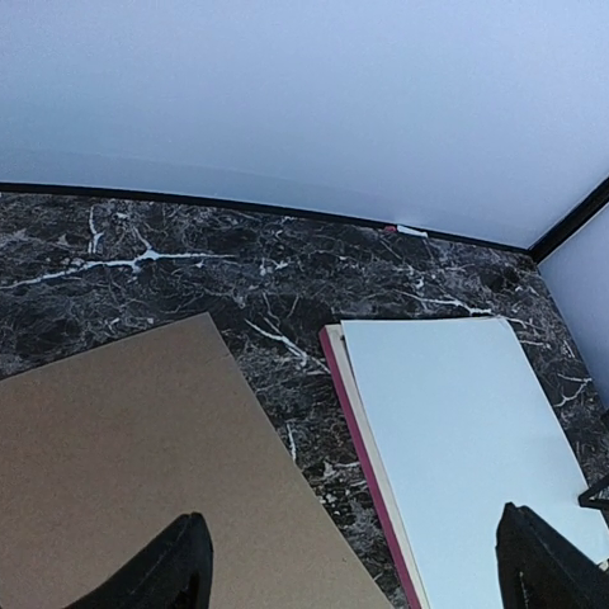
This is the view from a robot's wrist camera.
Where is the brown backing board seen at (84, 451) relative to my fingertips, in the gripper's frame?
The fingertips will meet the brown backing board seen at (84, 451) after a gripper-frame move of 22.7 cm to the left, 15.4 cm down and 17.2 cm forward.
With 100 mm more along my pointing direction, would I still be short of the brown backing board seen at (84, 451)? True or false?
True
